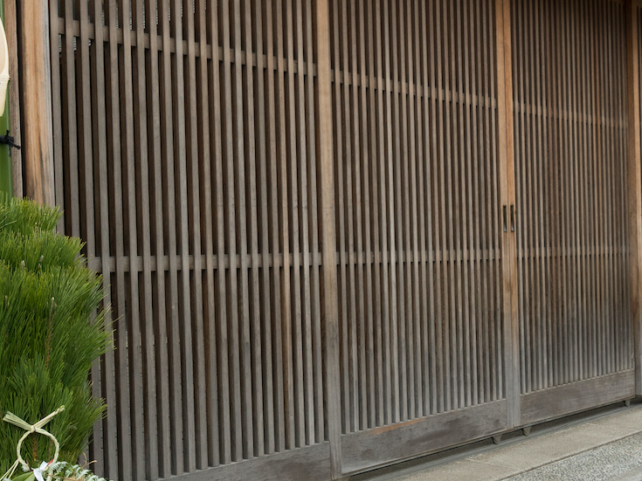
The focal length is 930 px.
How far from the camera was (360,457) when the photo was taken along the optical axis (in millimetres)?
5218

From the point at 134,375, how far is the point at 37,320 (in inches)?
75.7

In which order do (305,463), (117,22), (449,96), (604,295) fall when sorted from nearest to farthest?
1. (117,22)
2. (305,463)
3. (449,96)
4. (604,295)

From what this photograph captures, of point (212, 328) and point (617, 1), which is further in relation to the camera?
point (617, 1)

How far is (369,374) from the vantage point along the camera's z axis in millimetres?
5325

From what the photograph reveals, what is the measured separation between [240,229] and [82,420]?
2.32 meters

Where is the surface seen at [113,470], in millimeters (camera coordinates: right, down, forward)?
(-894, 996, 3981)

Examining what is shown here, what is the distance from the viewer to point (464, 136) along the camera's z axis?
6.14 metres

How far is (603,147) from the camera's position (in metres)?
7.48

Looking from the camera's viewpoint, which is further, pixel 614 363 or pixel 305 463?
pixel 614 363

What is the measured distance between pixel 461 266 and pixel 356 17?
5.74 feet

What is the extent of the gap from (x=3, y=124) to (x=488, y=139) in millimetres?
4350

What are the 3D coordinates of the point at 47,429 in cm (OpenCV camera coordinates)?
(-67, 46, 226)

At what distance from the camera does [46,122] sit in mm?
3531

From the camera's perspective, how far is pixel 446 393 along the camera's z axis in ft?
19.3

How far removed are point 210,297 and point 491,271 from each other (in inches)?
97.5

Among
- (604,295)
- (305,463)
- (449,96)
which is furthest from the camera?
(604,295)

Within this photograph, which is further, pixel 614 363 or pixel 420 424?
pixel 614 363

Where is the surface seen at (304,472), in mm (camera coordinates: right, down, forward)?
(-88, 1225, 4859)

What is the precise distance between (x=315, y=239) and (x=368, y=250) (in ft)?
1.53

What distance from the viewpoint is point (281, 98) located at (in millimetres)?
4882

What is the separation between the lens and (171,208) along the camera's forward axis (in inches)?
170

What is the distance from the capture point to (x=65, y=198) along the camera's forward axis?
12.9 feet
